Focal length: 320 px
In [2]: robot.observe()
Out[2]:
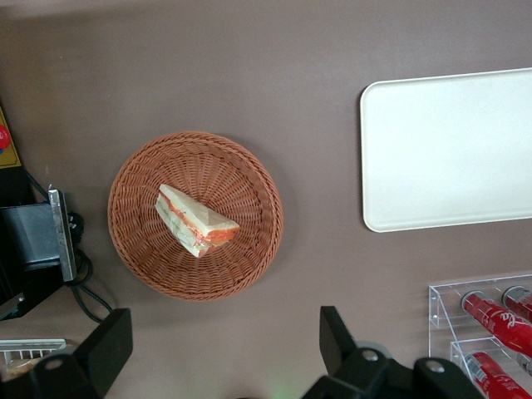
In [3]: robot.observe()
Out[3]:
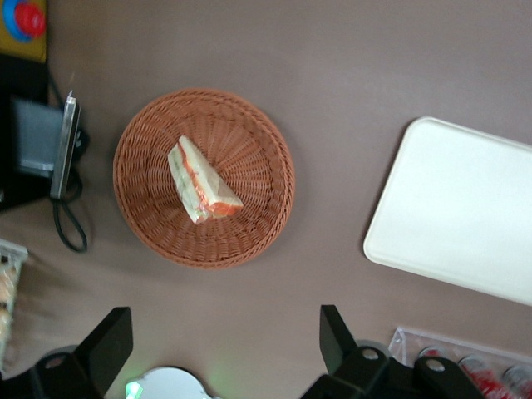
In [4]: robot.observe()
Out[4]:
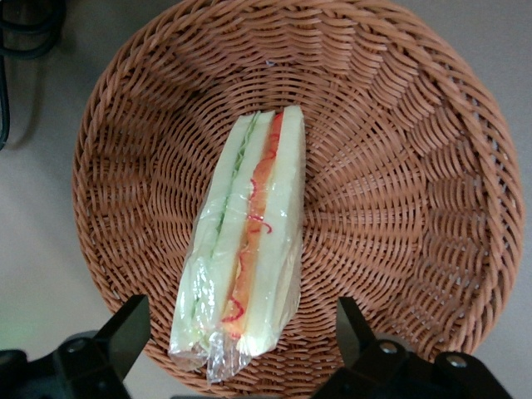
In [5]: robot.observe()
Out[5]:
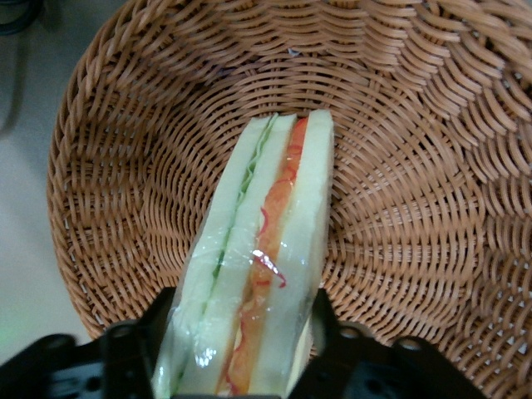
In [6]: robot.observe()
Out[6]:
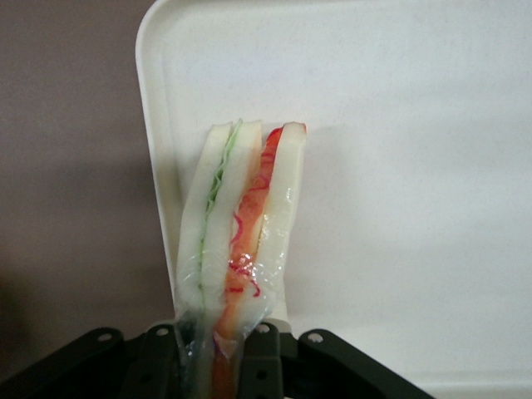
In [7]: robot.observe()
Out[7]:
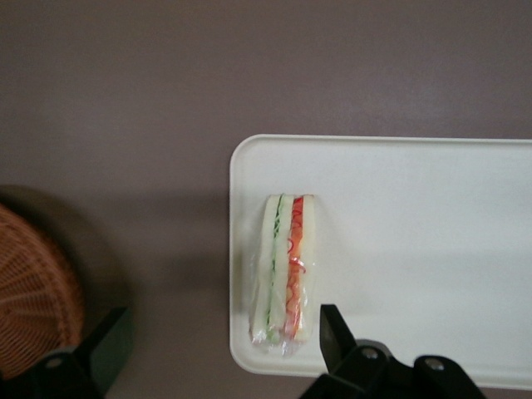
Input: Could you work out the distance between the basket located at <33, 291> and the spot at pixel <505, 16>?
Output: 57.3cm
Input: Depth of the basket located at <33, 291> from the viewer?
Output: 36.8cm
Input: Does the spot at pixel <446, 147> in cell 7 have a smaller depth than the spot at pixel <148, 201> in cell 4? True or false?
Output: false
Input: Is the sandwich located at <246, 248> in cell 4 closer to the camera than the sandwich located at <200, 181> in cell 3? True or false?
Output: true
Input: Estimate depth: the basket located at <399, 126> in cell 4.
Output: 21.1cm
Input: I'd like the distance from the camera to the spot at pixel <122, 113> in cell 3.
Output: 54.8cm
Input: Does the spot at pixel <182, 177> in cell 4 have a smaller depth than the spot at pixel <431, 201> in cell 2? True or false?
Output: true
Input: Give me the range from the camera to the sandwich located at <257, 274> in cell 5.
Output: 12.2cm
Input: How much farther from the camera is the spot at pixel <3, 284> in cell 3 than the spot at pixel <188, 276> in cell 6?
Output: 48.3cm
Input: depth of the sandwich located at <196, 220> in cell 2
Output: 48.4cm
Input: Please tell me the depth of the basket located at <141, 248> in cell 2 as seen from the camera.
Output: 58.0cm
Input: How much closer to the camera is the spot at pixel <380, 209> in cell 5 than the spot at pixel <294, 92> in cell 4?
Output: 4.5cm
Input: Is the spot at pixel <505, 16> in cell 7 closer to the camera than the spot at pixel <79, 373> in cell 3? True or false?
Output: false
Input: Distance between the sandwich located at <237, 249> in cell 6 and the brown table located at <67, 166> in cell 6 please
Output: 14.8cm
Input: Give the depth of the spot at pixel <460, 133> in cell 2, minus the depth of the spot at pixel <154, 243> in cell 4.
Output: 27.9cm
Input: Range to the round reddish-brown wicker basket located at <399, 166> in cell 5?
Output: 17.2cm
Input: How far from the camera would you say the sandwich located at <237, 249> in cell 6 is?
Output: 12.3cm
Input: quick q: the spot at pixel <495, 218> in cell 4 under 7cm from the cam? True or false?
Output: false
